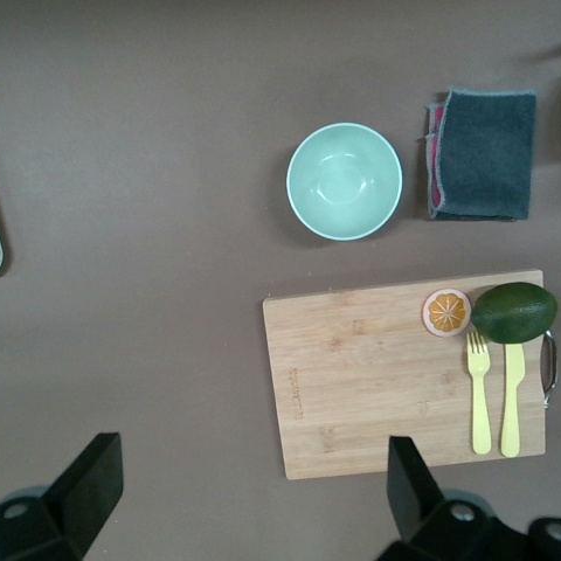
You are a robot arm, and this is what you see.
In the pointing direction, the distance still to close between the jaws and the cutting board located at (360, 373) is 14.9in.
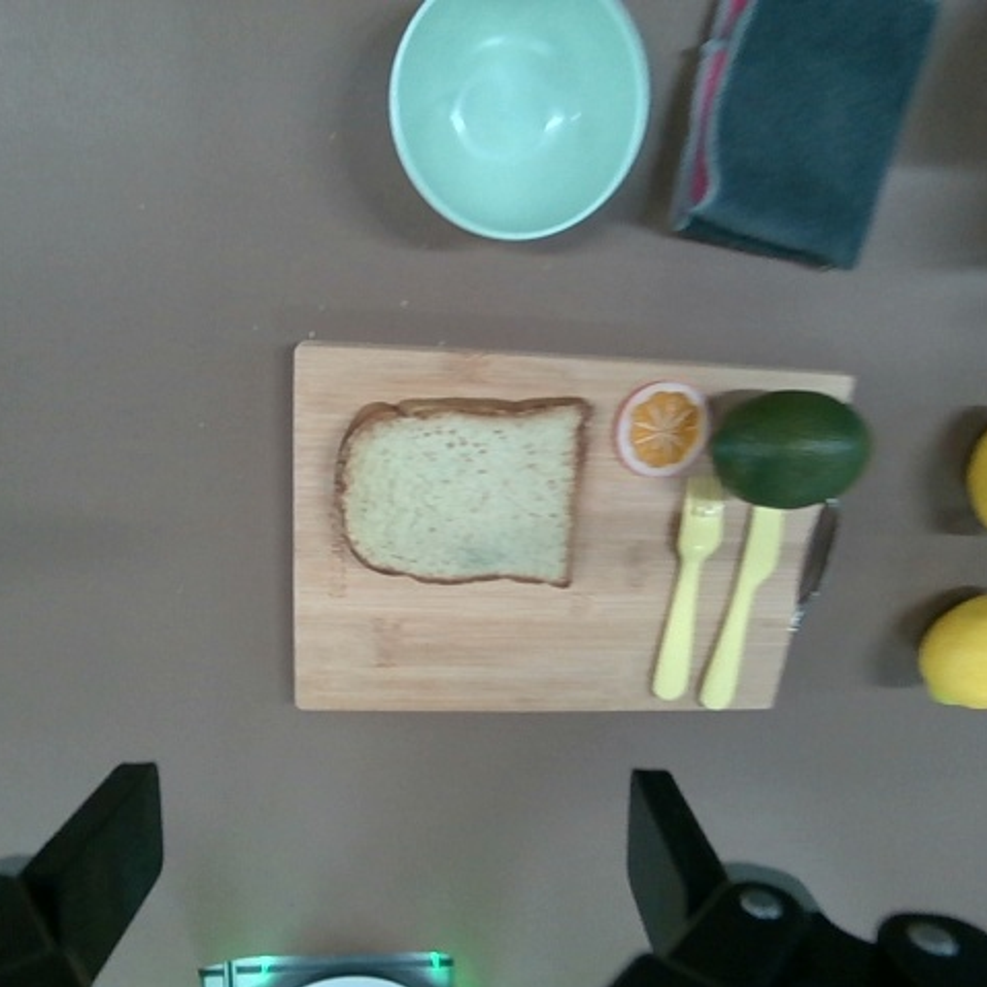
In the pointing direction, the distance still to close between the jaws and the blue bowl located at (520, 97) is 10.5in.
